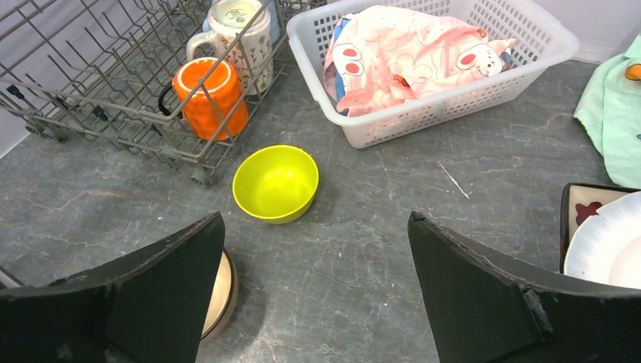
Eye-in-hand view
Query: How far into the scene is the orange mug, counting from the camera?
A) 42.0 cm
B) 20.6 cm
C) 29.4 cm
Result: A
Query: From the TCP, which is closer: the white plate at <604, 251> or the lime-green bowl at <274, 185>?
A) the lime-green bowl
B) the white plate
Result: B
Query: How far forward until the jaws are level with the thin white scratch at <455, 181>?
A) 10.5 cm
B) 20.2 cm
C) 39.1 cm
Result: B
Query: Is the thin white scratch at <455, 181> further left than the gripper is?
A) No
B) Yes
Result: A
Query: Right or left: which way to slide the gripper toward the orange mug?
A) right
B) left
Result: B
